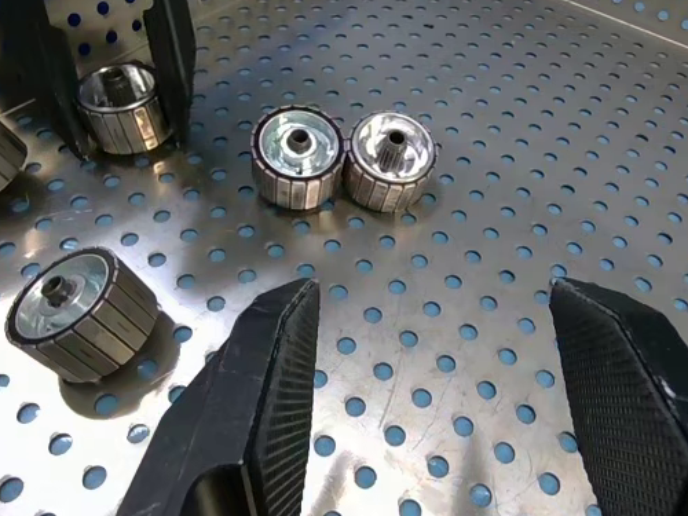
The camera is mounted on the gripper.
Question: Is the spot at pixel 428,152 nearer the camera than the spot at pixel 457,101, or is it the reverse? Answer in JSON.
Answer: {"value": "spot at pixel 428,152"}

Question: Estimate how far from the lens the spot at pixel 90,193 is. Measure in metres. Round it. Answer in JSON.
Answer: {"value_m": 0.22}

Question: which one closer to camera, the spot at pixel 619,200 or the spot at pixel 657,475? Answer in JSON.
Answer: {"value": "spot at pixel 657,475"}

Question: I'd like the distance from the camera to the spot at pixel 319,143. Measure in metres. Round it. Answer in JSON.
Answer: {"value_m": 0.21}

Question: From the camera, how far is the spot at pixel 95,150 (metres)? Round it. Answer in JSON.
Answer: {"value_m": 0.24}

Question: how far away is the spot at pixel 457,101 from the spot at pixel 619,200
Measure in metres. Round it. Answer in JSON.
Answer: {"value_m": 0.09}

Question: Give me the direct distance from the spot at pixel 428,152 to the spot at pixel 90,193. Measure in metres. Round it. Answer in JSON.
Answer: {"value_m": 0.14}

